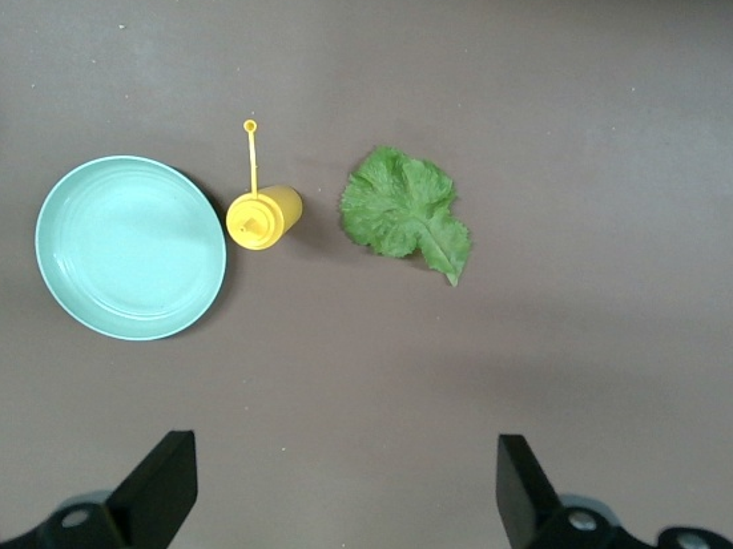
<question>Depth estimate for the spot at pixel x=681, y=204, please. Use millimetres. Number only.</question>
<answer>549</answer>
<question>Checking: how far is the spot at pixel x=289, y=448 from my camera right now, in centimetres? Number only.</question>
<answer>62.1</answer>
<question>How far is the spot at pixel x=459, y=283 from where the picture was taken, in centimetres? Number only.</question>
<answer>57.6</answer>
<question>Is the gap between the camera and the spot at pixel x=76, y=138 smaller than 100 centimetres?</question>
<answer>Yes.</answer>
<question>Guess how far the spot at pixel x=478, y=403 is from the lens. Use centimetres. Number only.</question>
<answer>60.4</answer>
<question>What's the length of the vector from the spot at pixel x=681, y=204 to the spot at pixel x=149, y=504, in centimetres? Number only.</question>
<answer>59.8</answer>
